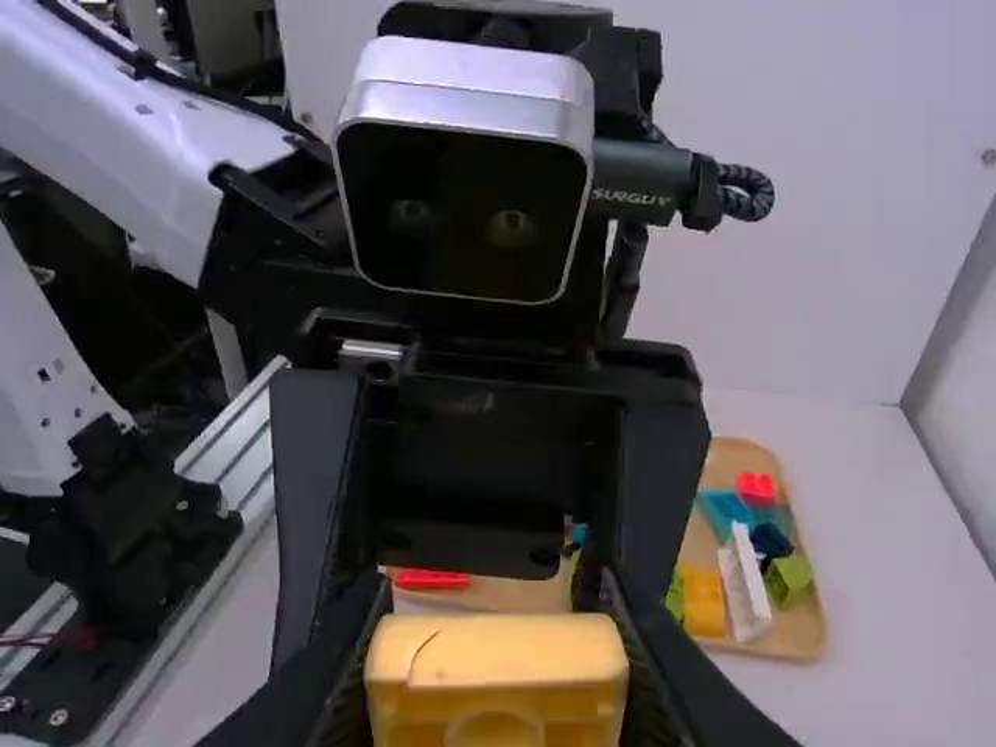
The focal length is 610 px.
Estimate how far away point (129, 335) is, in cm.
179.7
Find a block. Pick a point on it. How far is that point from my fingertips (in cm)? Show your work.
Where the fingertips would meet: pixel (504, 604), depth ≈ 9.5 cm
Block: pixel (500, 668), depth ≈ 7.1 cm
Forward = object depth − fingertip depth = 7.1 − 9.5 = -2.4 cm
Right of the fingertips ≈ -0.1 cm
Down from the fingertips ≈ -0.1 cm
Straight-line distance = √(forward² + right² + down²) = √((-2.4)² + (-0.1)² + (-0.1)²) = 2.4 cm
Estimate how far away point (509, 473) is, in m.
0.15
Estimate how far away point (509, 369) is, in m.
0.14
